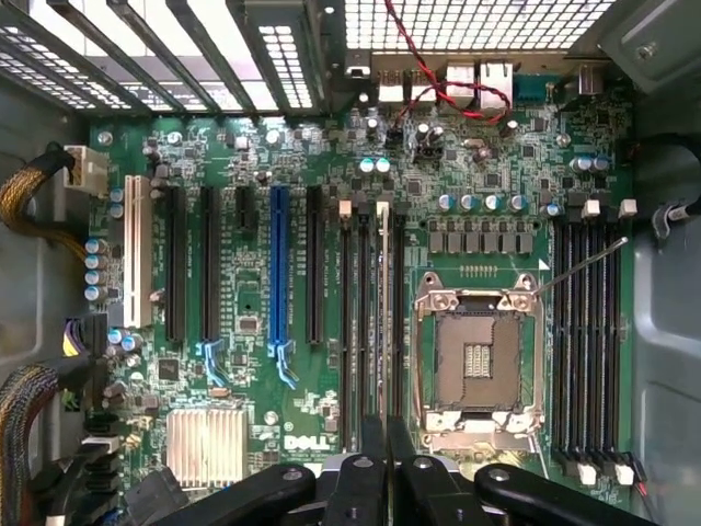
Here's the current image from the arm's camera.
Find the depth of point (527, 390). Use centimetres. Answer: Roughly 25.1 centimetres.
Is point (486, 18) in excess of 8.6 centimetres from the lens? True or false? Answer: True
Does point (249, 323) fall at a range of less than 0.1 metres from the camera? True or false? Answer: False
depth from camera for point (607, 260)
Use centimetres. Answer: About 24.9 centimetres.
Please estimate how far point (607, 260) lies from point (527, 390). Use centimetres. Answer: Roughly 8.9 centimetres in a straight line.
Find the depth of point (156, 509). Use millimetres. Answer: 202 millimetres or so.
